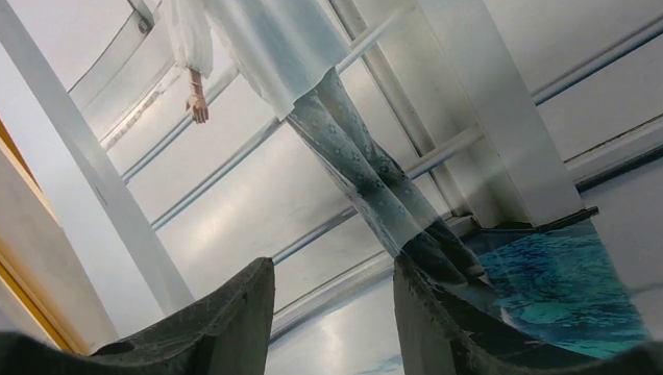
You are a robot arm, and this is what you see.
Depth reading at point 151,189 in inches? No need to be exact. ~9 inches
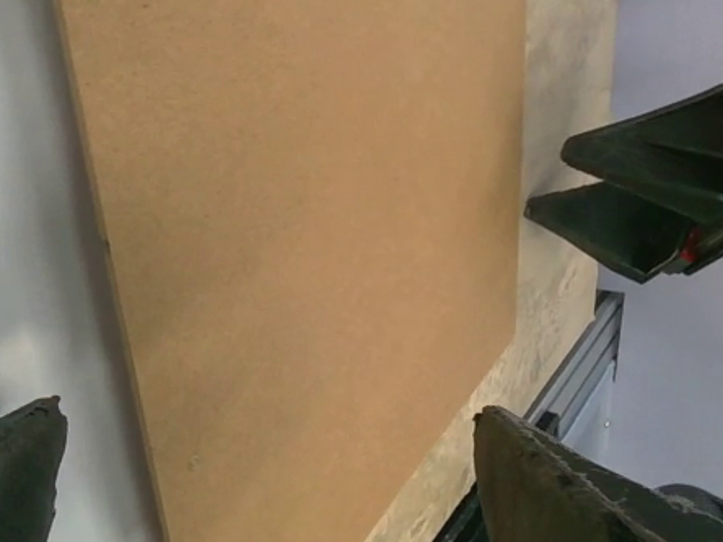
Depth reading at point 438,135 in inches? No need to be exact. ~12 inches
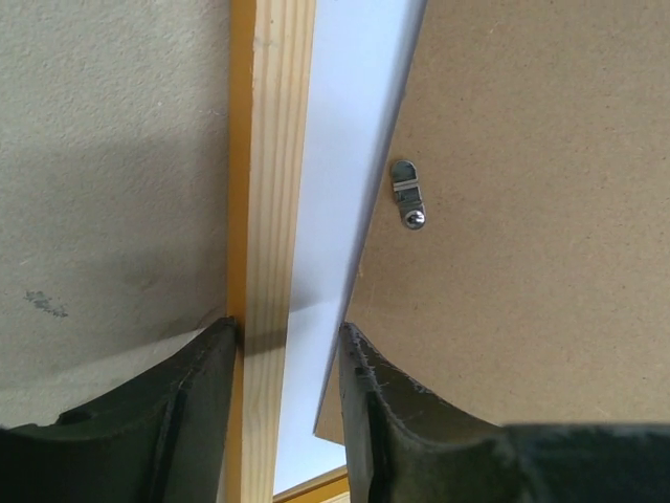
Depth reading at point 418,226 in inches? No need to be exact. ~6 inches
